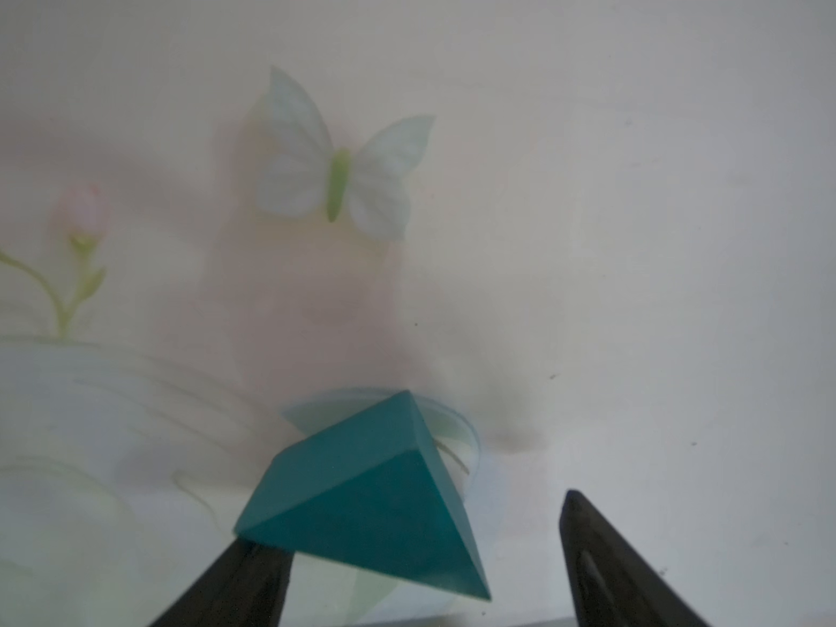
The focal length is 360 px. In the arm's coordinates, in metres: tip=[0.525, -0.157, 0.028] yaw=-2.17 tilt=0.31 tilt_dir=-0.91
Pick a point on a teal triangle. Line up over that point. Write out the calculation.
Teal triangle: at (370, 501)
Where the gripper would land: (433, 514)
Error right in the image ≈ -0.015 m
Error up in the image ≈ 0.015 m
Image right, in the arm's axes = (cos(yaw), sin(yaw)) = (cos(-2.17), sin(-2.17)) = (-0.564, -0.826)
Image up, in the arm's axes = (-sin(yaw), cos(yaw)) = (0.826, -0.564)
Move = error right × image right + error up × image up = -0.015 × (-0.564, -0.826) + 0.015 × (0.826, -0.564) = (0.021, 0.004) m
New position = tip + move = (0.525, -0.157) + (0.021, 0.004) = (0.546, -0.153) m
Length of the move = √(0.021² + 0.004²) = 0.021 m
Lined up before moving (within 0.02 m)? 0.021 ≥ 0.02, so no
